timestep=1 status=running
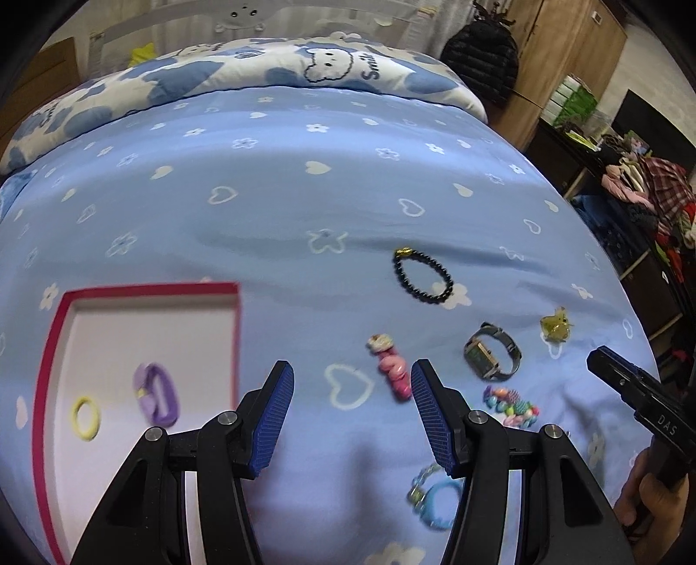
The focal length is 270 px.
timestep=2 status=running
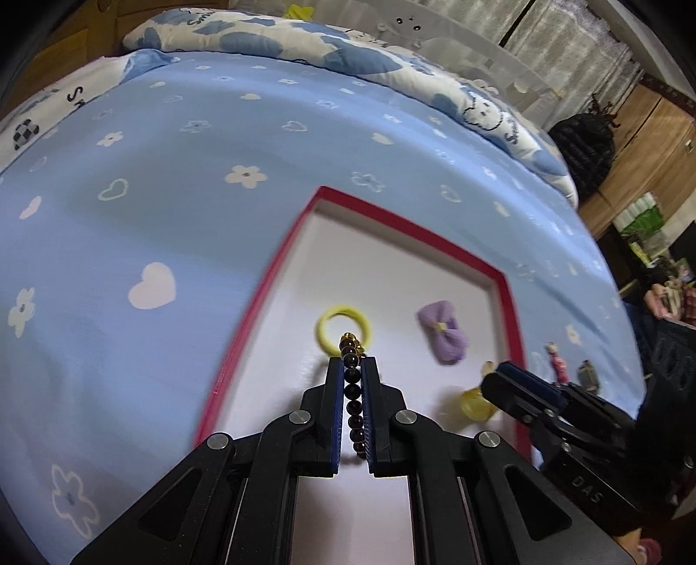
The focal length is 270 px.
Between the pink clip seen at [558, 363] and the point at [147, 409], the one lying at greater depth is the pink clip seen at [558, 363].
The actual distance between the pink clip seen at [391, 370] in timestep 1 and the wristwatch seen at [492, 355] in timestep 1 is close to 4.0 in.
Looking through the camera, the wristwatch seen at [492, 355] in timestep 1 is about 8.6 in away.
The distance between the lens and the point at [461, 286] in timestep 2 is 9.6 in.
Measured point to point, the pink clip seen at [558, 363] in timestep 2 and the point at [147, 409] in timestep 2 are 15.0 in apart.
